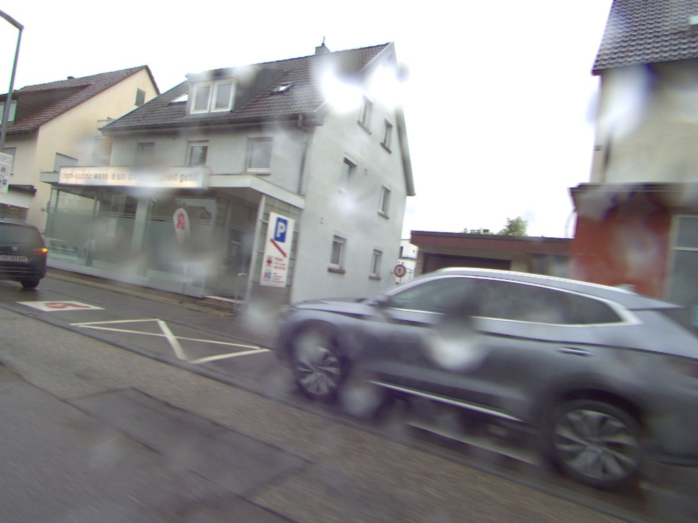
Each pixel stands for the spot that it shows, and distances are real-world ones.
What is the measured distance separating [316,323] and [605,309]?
9.21 ft

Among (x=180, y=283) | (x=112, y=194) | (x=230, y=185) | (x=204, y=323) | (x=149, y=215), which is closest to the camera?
(x=204, y=323)

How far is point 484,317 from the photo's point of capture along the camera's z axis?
4.17 meters

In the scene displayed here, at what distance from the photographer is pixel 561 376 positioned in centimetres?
376

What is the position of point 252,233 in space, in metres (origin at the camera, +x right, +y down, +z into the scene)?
(-3.22, -0.89, 14.22)

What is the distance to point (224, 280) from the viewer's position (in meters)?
14.4

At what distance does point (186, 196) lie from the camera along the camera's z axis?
13.5 meters

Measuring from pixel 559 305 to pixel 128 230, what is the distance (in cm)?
1340

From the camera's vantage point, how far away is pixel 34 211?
68.1 feet

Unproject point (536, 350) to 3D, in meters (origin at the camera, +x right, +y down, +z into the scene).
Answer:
(1.67, 0.76, 3.92)

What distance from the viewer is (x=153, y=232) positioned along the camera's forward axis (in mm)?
13144

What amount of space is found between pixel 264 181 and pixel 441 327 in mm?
8365

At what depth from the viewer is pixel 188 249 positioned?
476 inches

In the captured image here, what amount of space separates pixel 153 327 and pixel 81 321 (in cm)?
122

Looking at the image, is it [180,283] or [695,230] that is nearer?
[695,230]

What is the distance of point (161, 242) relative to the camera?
13.1 metres

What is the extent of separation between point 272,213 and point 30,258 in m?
6.10

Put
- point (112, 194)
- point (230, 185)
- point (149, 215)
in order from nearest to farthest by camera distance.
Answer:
point (230, 185)
point (149, 215)
point (112, 194)

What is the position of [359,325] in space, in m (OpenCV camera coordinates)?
(0.11, 0.67, 4.66)

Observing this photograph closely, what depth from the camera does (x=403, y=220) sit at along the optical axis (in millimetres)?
21440

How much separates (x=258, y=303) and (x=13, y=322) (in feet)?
18.6

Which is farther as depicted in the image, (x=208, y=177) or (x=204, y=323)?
(x=208, y=177)

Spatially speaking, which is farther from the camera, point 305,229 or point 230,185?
point 305,229
